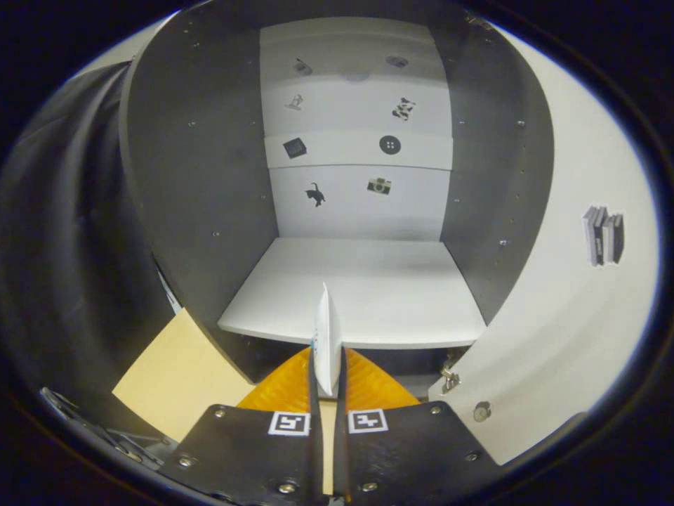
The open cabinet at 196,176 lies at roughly 20.7 centimeters from the camera.
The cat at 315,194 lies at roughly 41.5 centimeters from the camera.
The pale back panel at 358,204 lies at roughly 41.7 centimeters from the camera.
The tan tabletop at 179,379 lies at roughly 41.5 centimeters from the camera.
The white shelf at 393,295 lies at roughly 28.3 centimeters from the camera.
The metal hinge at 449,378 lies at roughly 25.2 centimeters from the camera.
